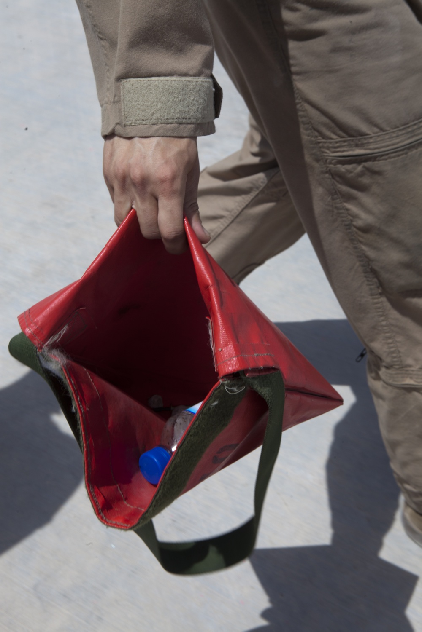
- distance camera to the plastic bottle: 0.95 meters
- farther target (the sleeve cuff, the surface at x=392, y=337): the surface at x=392, y=337
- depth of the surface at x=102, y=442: 0.88 meters
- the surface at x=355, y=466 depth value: 1.18 meters
